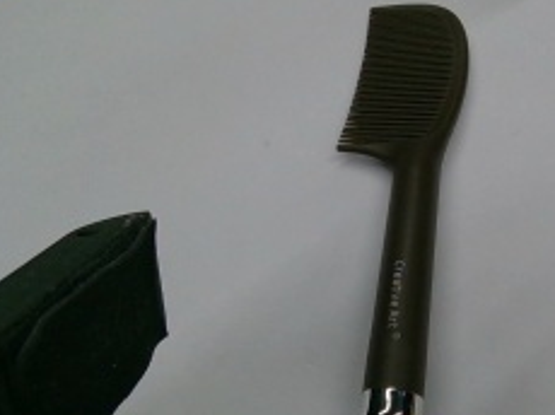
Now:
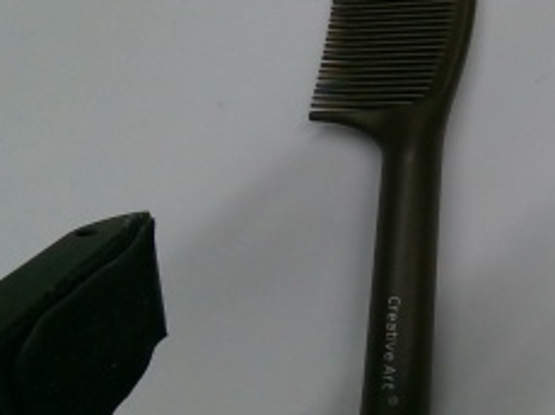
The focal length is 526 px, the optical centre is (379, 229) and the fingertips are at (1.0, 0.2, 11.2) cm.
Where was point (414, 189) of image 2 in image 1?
[418, 190]
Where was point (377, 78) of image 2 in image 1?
[389, 121]
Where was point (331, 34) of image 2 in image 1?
[357, 96]
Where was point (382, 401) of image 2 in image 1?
[387, 337]
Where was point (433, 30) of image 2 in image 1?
[434, 89]
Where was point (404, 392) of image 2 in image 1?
[406, 330]
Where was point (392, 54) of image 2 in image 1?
[402, 105]
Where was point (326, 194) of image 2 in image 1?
[346, 205]
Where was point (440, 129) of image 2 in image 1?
[439, 155]
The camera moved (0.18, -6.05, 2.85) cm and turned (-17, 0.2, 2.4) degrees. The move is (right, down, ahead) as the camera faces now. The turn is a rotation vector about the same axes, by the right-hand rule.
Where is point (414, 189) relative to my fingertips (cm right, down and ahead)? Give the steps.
Same point in image 1: (418, 190)
Lens distortion: small
Without the rotation = (418, 190) rotated by (17, -0.2, -2.4) degrees = (414, 23)
Parallax in y = 23 - 189 = -166 px
Pixels from centre = 23 - 229 = -206 px
Depth = (focal length × move down - pixels from centre × move ahead) / parallax = (526 × (-6.05) - (-206) × 2.85) / (-166) = (-3182.3 - (-587.1)) / (-166) = -2595.2 / (-166) = 15.6 cm
Right of the camera = (x - centre x) × depth / focal length = (414 - 379) × 15.6 / 526 = 1.0 cm
Down from the camera = (y - centre y) × depth / focal length = (189 - 229) × 15.6 / 526 = -1.2 cm
Offset = (right, down, depth) - fingertips = (1.0, -1.2, 15.6) - (1.0, 0.2, 11.2) = (0.0, -1.4, 4.4) cm
Would closing now pinch that exact spot? no
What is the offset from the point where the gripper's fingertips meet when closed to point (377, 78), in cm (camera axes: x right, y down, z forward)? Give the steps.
Same point in image 1: (389, 121)
Lens distortion: small
Without the rotation = (389, 121) rotated by (17, -0.2, -2.4) degrees = (380, -58)
Parallax in y = -58 - 78 = -136 px
Pixels from centre = -58 - 229 = -287 px
Depth = (focal length × move down - pixels from centre × move ahead) / parallax = (526 × (-6.05) - (-287) × 2.85) / (-136) = (-3182.3 - (-817.95)) / (-136) = -2364.35 / (-136) = 17.4 cm
Right of the camera = (x - centre x) × depth / focal length = (377 - 379) × 17.4 / 526 = -0.1 cm
Down from the camera = (y - centre y) × depth / focal length = (78 - 229) × 17.4 / 526 = -5.0 cm
Offset = (right, down, depth) - fingertips = (-0.1, -5.0, 17.4) - (1.0, 0.2, 11.2) = (-1.1, -5.2, 6.2) cm
Would closing now pinch that exact spot? no
